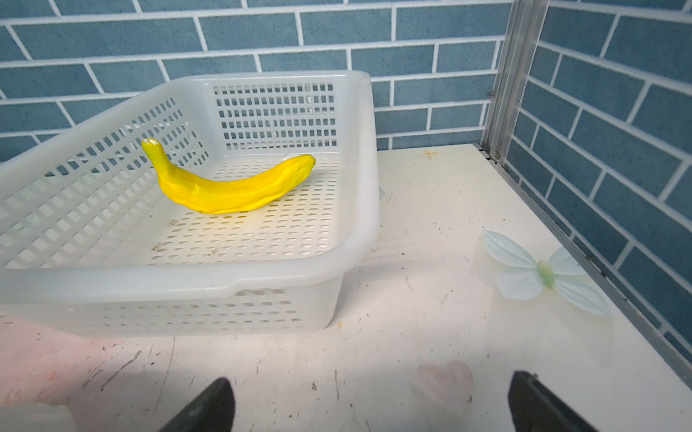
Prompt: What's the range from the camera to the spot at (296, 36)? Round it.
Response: The spot at (296, 36) sits about 40 centimetres away.

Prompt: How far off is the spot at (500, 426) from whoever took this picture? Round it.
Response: It's 16 centimetres away.

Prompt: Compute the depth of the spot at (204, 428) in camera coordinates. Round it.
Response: The spot at (204, 428) sits about 8 centimetres away.

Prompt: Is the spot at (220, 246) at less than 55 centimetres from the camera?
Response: Yes.

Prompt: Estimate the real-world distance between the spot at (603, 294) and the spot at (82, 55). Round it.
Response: 64 centimetres or so.

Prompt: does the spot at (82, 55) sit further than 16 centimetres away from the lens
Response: Yes.

